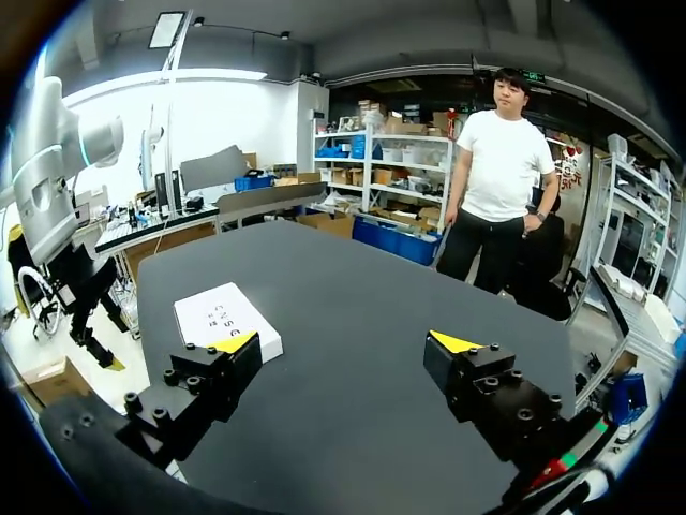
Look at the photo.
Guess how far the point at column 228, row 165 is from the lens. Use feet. 9.1 feet
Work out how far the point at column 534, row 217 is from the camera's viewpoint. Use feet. 2.8 feet
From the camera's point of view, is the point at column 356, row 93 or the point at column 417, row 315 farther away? The point at column 356, row 93
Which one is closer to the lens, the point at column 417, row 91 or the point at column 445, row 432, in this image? The point at column 445, row 432
